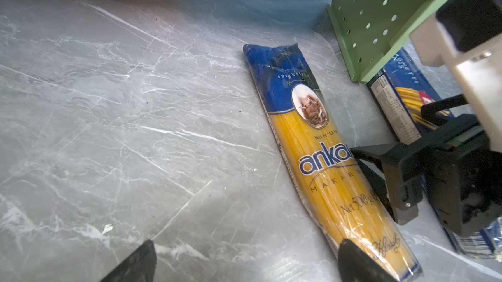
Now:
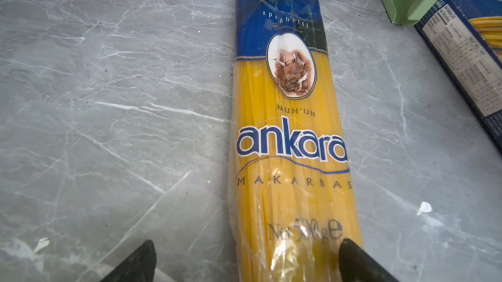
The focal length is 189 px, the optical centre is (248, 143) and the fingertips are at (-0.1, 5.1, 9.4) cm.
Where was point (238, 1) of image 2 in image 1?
[248, 61]
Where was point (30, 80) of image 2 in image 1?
[89, 106]
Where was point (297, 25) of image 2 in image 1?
[300, 77]
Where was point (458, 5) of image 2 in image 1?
[389, 77]
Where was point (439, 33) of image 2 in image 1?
[380, 93]
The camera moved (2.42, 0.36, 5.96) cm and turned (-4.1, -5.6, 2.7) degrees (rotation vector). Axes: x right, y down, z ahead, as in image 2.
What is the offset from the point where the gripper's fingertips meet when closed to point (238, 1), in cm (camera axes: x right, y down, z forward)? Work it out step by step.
Match in image 1: (248, 61)
Lens distortion: small
With the camera's turn undone = (248, 61) rotated by (4.1, 5.6, -2.7) degrees = (263, 44)
Parallax in y = 44 - 1 = 43 px
Pixels from centre = 44 - 143 = -99 px
Depth = (focal length * move down - pixels from centre * move ahead) / parallax = (189 * 0.36 - (-99) * 5.96) / 43 = (68.04 - (-590.04)) / 43 = 658.08 / 43 = 15.3 cm
Right of the camera ≈ -0.8 cm
Down from the camera ≈ -10.8 cm
From the fingertips = (right, down, depth) - fingertips = (-0.8, -10.8, 15.3) - (-0.1, 5.1, 9.4) = (-0.7, -15.9, 5.9) cm
Is that point where the fingertips would close? no
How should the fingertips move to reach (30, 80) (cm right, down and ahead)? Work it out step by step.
Match in image 1: (89, 106)
Lens distortion: small
With the camera's turn undone = (89, 106) rotated by (4.1, 5.6, -2.7) degrees = (115, 102)
Parallax in x = 115 - 30 = 85 px
Pixels from centre = 115 - 248 = -133 px
Depth = (focal length * move right - pixels from centre * move ahead) / parallax = (189 * 2.42 - (-133) * 5.96) / 85 = (457.38 - (-792.68)) / 85 = 1250.06 / 85 = 14.7 cm
Right of the camera ≈ -17.1 cm
Down from the camera ≈ -4.6 cm
From the fingertips = (right, down, depth) - fingertips = (-17.1, -4.6, 14.7) - (-0.1, 5.1, 9.4) = (-17.0, -9.7, 5.3) cm
Is that point where the fingertips would close? no
